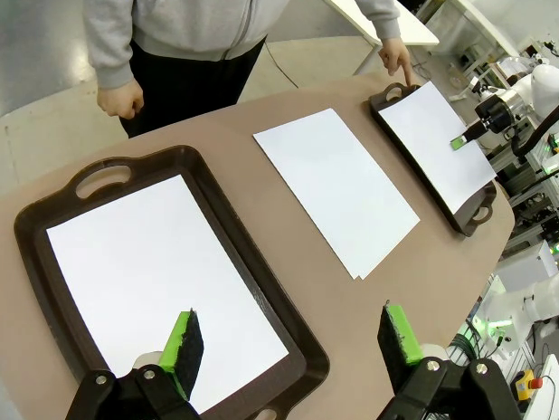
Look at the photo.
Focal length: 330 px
The estimated depth of point (315, 51) from the camera is 2.4 m.
Point (463, 310) has a depth from the camera of 0.6 m.
Along the optical axis, point (357, 58) is offset behind point (525, 231) by 0.7 m.
The straight-line distance between point (182, 249) and point (305, 23) is 2.6 m.
Between point (311, 252) and point (182, 249), the greater distance from the camera belongs to point (311, 252).
A string stretched from point (525, 231) to point (463, 310) would measure 1.9 m.
The distance from the camera to point (305, 23) is 2.4 m.
